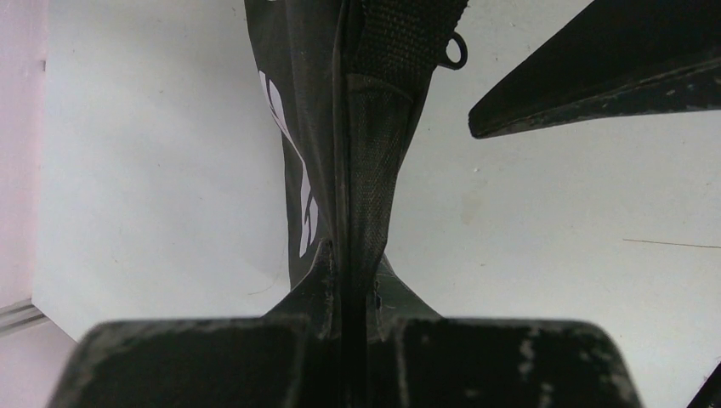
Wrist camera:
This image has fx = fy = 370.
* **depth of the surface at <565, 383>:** 0.031 meters
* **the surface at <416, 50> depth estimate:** 0.090 meters
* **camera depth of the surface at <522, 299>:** 0.253 meters
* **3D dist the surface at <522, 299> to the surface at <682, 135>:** 0.135 meters
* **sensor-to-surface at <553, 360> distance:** 0.032 meters
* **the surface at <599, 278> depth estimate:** 0.232 meters
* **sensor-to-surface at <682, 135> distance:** 0.205 meters
